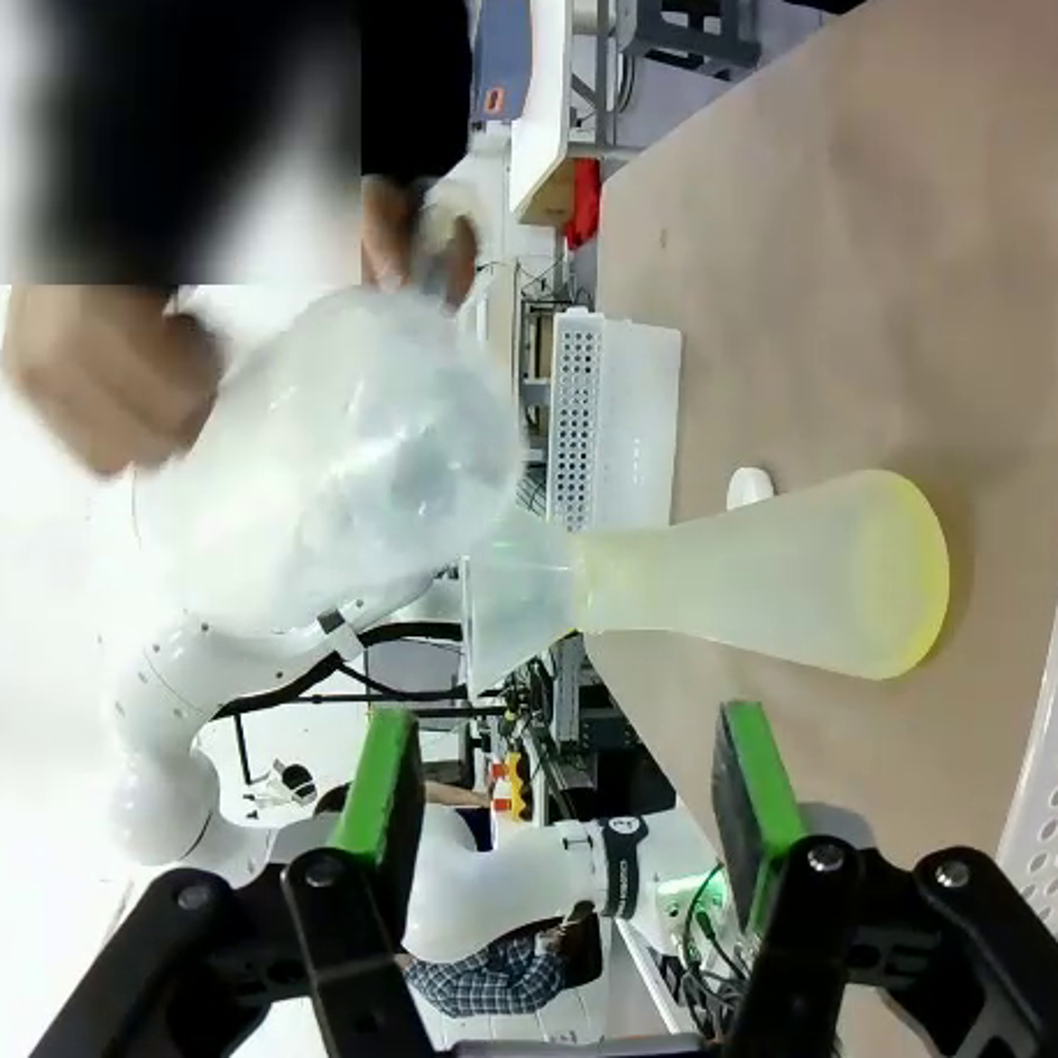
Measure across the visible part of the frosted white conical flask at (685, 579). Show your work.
Physical size ≈ 22.3 cm
Edges: (467, 585), (948, 572)
Size in pixels = √((948 − 467)² + (585 − 572)²) = 481 px
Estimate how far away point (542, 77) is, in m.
1.325
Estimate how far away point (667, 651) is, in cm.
75.7
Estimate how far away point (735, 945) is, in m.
0.862
